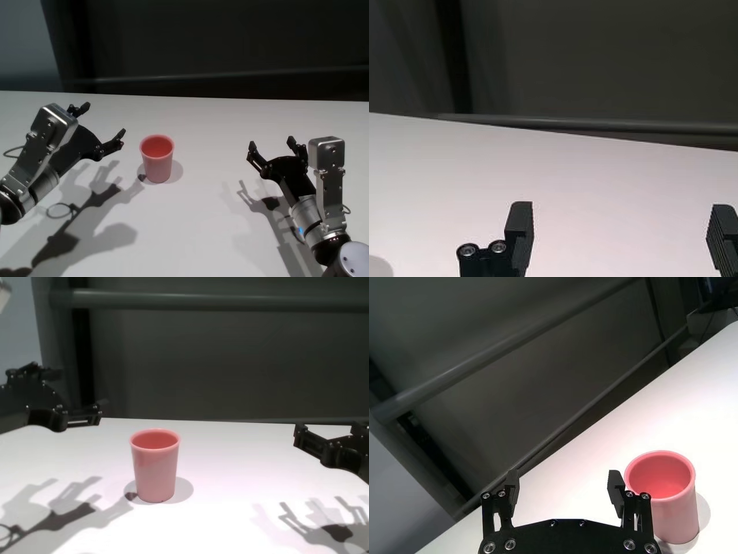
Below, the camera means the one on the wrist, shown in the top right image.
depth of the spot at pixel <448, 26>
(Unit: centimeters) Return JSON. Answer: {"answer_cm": 98.1}
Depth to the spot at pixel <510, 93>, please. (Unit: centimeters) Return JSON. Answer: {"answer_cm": 99.2}
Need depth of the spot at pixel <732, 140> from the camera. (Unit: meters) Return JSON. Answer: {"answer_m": 0.825}
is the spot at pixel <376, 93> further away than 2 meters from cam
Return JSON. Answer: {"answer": false}
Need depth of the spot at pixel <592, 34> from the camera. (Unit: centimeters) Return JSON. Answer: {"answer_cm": 88.3}
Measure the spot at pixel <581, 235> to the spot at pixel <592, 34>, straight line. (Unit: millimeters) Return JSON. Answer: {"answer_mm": 630}
